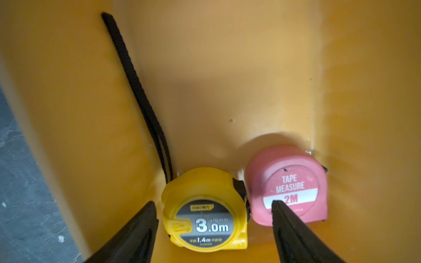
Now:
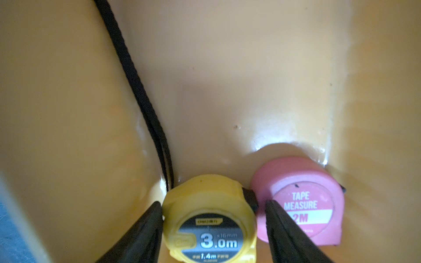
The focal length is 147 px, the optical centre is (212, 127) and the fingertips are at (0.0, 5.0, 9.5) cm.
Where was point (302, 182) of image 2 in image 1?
[289, 166]
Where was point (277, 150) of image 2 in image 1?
[268, 139]
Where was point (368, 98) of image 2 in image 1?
[342, 89]
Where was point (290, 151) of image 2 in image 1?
[280, 140]
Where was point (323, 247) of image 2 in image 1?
[313, 223]
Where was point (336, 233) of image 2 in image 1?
[323, 208]
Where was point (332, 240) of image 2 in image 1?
[320, 216]
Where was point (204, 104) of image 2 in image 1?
[201, 101]
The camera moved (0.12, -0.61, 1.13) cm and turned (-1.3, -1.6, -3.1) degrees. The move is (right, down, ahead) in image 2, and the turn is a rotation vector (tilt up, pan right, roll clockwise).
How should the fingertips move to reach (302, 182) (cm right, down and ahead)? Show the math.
Match in image 1: (289, 166)
Lens distortion: small
With the camera's turn undone = (289, 166) rotated by (1.3, 1.6, 3.1) degrees = (292, 167)
Shift in y = 167 - 182 = -15 px
Pixels from centre = 167 - 127 = 40 px
Depth = (focal length * move down - pixels from centre * move ahead) / shift = (147 * (-0.61) - 40 * 1.13) / (-15) = (-89.67 - 45.2) / (-15) = -134.87 / (-15) = 9.0 cm
Right of the camera ~ 5.5 cm
Down from the camera ~ 3.1 cm
Offset = (right, down, depth) - fingertips = (5.5, 3.1, 9.0) - (0.0, 5.0, 9.5) = (5.5, -1.9, -0.5) cm
Between the fingers? no
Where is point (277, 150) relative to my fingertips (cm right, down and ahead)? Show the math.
Match in image 1: (268, 139)
Lens distortion: small, but non-square pixels can throw off triangulation
Depth by eye ~ 10.4 cm
Right of the camera = (x - centre x) * depth / focal length = (277 - 212) * 10.4 / 147 = 4.6 cm
Down from the camera = (y - centre y) * depth / focal length = (150 - 127) * 10.4 / 147 = 1.6 cm
Offset = (right, down, depth) - fingertips = (4.6, 1.6, 10.4) - (0.0, 5.0, 9.5) = (4.6, -3.4, 0.9) cm
Between the fingers? no
